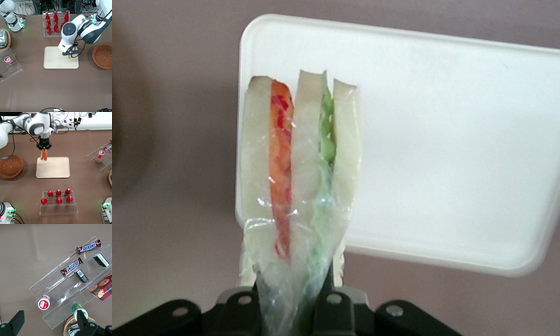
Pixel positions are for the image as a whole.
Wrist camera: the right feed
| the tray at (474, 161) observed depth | 411 millimetres. |
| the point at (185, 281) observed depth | 513 millimetres. |
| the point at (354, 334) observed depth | 96 millimetres. |
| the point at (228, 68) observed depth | 401 millimetres. |
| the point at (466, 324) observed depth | 493 millimetres. |
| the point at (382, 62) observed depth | 383 millimetres. |
